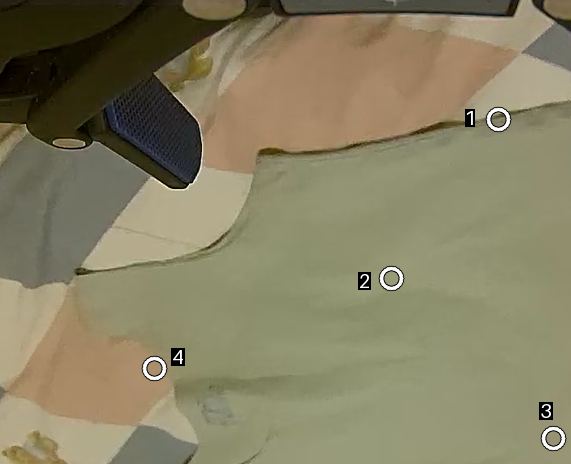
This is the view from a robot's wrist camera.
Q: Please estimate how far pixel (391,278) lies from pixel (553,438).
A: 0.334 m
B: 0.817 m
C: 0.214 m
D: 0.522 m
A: C
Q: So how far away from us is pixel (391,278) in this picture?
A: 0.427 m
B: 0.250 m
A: A
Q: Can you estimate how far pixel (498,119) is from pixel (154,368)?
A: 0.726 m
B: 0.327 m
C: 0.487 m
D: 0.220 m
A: B
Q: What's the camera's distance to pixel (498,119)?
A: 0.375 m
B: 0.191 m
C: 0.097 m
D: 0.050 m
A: A
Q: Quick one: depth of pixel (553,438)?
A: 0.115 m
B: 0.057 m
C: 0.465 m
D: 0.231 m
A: C
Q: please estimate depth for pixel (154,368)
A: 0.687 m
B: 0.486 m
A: B
